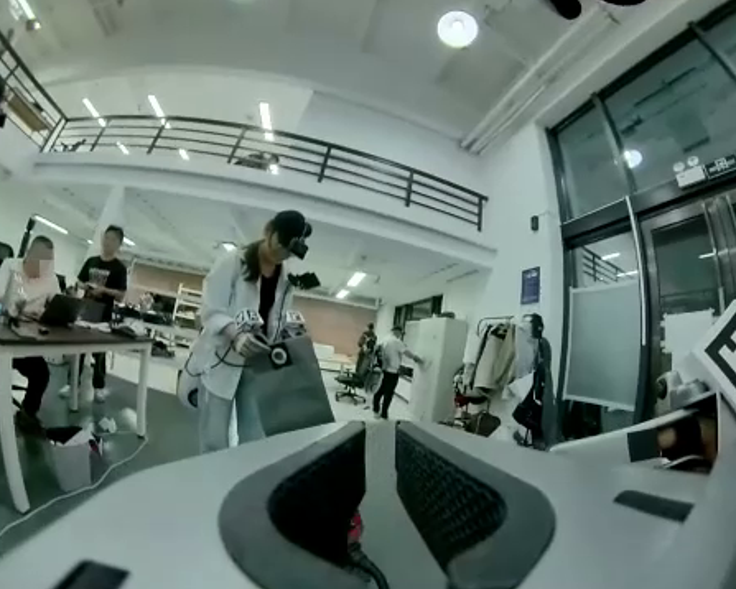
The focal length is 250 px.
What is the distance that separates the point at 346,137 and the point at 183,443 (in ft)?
13.236

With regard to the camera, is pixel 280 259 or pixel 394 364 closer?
pixel 280 259

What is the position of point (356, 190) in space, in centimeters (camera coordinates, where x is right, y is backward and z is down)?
(-15.6, -306.7, -133.7)

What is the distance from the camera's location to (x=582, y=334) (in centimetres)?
219.4

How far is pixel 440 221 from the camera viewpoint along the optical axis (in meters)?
3.201

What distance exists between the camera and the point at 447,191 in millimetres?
3540

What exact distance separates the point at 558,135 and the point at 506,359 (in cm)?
332.9

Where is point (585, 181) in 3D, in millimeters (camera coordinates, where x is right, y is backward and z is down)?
(2697, -2348, -1447)

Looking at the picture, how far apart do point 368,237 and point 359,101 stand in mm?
2362

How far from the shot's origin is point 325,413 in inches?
33.05

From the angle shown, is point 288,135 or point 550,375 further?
point 288,135

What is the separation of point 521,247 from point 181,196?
4309 millimetres

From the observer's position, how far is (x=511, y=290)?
2.966 metres

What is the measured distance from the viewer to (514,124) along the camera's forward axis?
3031 millimetres

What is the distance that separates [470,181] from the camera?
374.4 cm

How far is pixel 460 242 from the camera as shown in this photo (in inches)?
130.53

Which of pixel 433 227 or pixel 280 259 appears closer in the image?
pixel 280 259

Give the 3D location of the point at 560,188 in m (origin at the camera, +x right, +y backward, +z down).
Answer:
(2.506, -2.623, -1.423)

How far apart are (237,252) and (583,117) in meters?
4.288

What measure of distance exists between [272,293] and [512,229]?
322.2 centimetres

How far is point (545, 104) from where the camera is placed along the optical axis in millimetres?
2494

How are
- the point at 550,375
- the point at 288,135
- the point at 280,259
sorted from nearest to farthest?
the point at 280,259, the point at 550,375, the point at 288,135

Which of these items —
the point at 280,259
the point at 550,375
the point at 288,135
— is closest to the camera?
the point at 280,259
